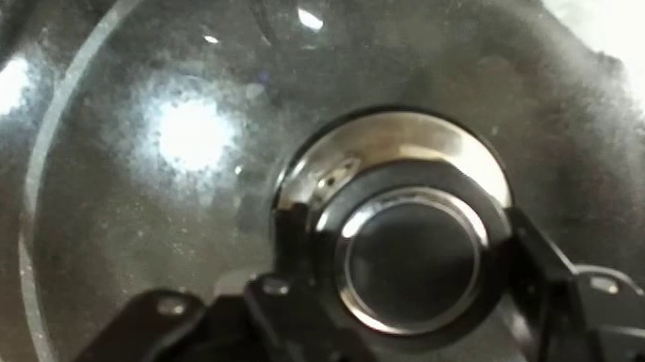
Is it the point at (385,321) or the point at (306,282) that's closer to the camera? point at (306,282)
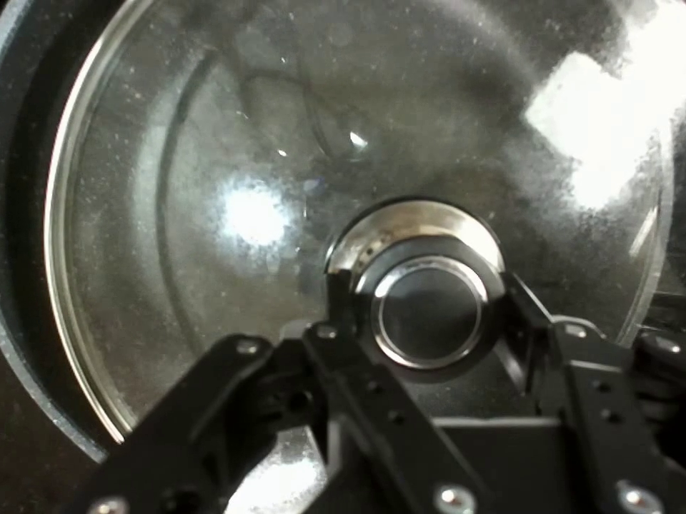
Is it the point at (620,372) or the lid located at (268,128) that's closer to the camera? point at (620,372)
